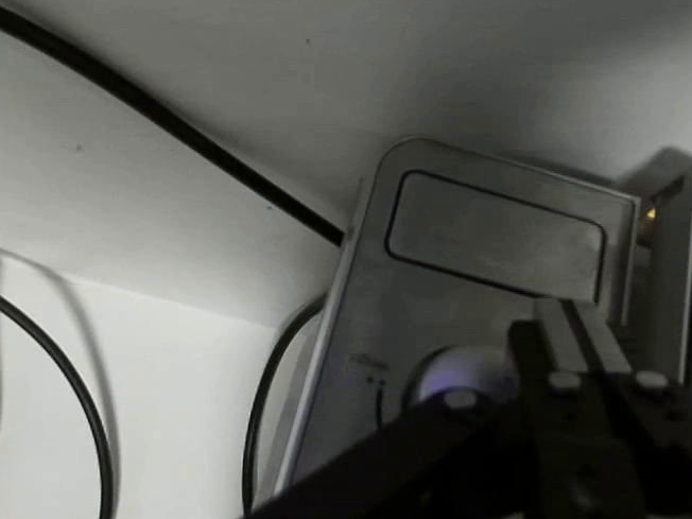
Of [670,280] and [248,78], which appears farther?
[248,78]

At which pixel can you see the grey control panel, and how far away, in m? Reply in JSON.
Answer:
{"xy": [433, 304], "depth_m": 0.188}

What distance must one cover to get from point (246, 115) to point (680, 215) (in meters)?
0.143

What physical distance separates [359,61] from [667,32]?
8.3cm

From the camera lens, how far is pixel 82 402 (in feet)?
1.468

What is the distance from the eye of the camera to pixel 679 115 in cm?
18.9

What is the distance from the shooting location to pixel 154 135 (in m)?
0.280

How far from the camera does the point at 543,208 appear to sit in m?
0.203

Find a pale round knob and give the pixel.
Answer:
[460,376]

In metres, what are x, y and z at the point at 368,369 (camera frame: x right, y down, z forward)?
(0.006, 0.027, 0.181)

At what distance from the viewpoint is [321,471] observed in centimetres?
10.5

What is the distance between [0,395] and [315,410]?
1.154 feet

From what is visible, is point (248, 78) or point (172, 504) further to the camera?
point (172, 504)

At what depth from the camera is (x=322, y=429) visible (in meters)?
0.175

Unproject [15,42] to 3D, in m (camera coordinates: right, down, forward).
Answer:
(-0.106, -0.070, 0.248)

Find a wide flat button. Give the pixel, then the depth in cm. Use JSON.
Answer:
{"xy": [497, 234], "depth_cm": 19.8}

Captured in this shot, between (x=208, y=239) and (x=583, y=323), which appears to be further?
(x=208, y=239)

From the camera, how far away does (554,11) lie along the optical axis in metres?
0.169

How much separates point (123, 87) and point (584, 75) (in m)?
0.150

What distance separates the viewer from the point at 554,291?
194 millimetres
